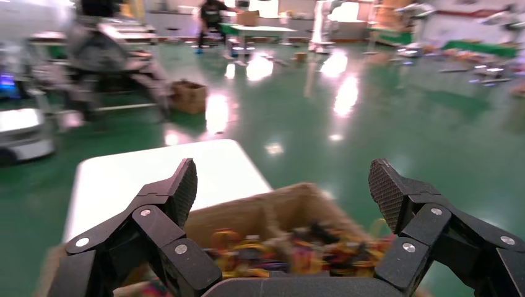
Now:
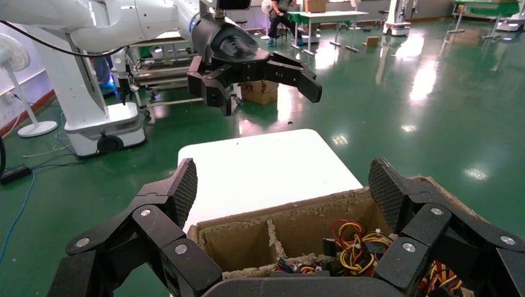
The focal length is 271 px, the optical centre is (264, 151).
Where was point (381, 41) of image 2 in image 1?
[307, 57]
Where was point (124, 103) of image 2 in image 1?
[22, 109]
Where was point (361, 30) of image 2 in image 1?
[291, 46]
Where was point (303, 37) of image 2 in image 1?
[234, 48]
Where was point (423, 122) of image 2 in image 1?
[346, 132]
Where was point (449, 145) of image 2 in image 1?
[364, 152]
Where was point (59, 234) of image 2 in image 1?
out of view
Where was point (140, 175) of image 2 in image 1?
[44, 192]
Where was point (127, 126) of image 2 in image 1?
[26, 136]
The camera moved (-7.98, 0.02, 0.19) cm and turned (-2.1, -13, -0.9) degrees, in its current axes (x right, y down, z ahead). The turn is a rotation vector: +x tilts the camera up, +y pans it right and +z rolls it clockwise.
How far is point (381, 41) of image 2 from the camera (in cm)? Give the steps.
In image 1: (307, 57)
Lens distortion: small
Without the rotation = (307, 57) rotated by (2.1, 13, 0.9) degrees = (376, 40)
Shift in x = 376 − 381 = -5 px, too small to triangulate
Depth by eye ≈ 595.4 cm
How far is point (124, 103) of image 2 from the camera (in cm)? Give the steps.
In image 1: (22, 109)
Lens distortion: small
Without the rotation = (22, 109) rotated by (2.1, 13, 0.9) degrees = (115, 103)
Shift in x = 115 − 124 = -9 px, too small to triangulate
Depth by eye ≈ 226.0 cm
